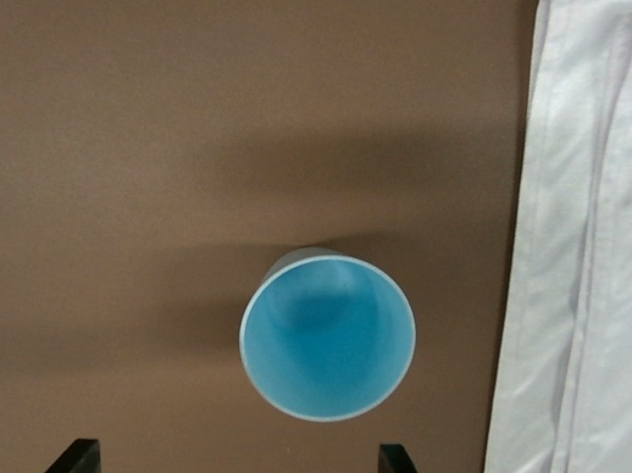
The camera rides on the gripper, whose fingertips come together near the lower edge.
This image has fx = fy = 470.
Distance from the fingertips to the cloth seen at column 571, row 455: 26.1 cm.
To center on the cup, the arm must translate right.
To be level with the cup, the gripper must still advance 12.6 cm.
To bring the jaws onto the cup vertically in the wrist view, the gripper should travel 2.3 cm up.
